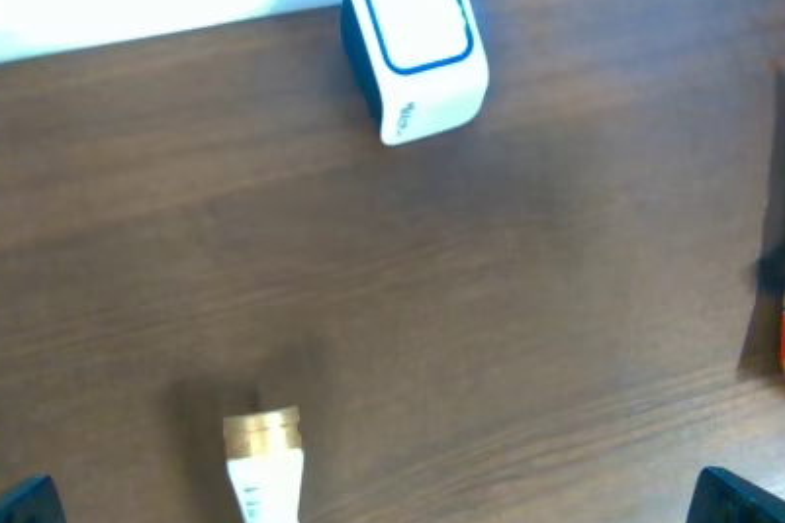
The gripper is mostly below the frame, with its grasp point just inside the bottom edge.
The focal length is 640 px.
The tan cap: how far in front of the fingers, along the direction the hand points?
23.5 cm.

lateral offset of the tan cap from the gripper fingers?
Left: 7.5 cm.

